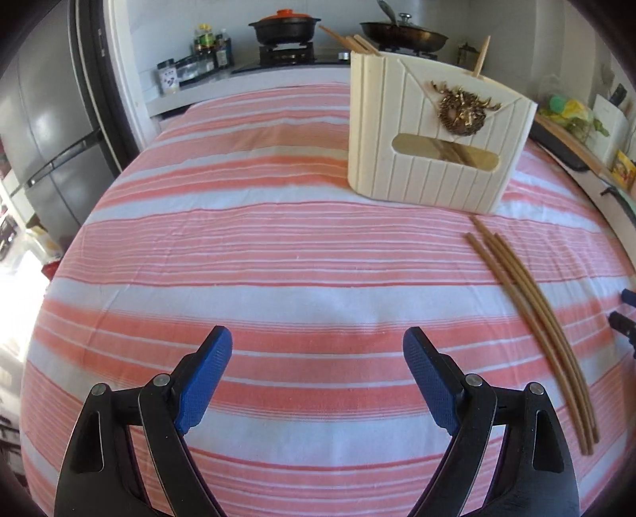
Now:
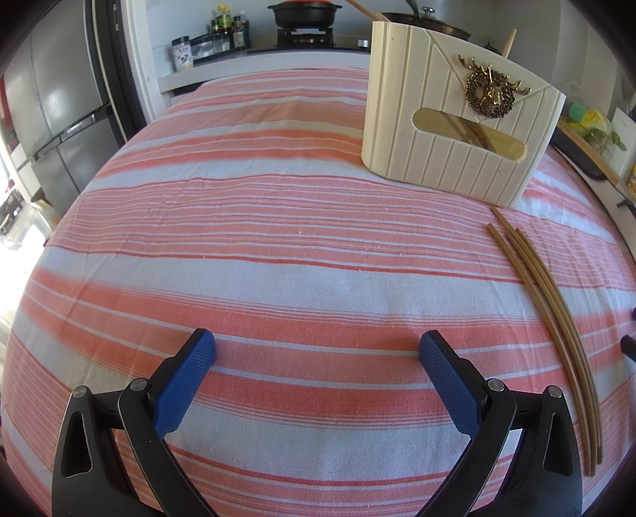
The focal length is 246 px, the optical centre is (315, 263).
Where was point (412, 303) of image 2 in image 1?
[398, 312]
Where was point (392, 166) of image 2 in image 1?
[376, 188]
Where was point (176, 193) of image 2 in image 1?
[180, 224]
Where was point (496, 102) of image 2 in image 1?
[467, 122]
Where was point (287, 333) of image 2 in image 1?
[294, 345]
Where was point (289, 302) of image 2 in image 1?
[294, 319]
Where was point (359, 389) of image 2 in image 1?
[358, 387]
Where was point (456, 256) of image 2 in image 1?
[437, 267]
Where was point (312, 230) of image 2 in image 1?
[308, 254]
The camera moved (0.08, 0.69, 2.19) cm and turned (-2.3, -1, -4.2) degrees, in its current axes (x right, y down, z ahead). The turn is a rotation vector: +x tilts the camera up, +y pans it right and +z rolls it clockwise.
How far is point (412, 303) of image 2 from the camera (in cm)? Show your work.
In image 1: (398, 312)
Lens distortion: small
With the camera's turn undone = (398, 312) rotated by (2.3, 1, 4.2) degrees = (399, 308)
Shift in x = 399 - 412 = -13 px
Pixels from centre = 399 - 315 = 84 px
Depth = (focal length * move right - pixels from centre * move ahead) / shift = (246 * 0.08 - 84 * 2.19) / (-13) = (19.68 - 183.96) / (-13) = -164.28 / (-13) = 12.6 cm
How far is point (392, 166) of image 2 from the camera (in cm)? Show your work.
In image 1: (376, 188)
Lens distortion: too large to triangulate
Depth ~ 17.4 cm
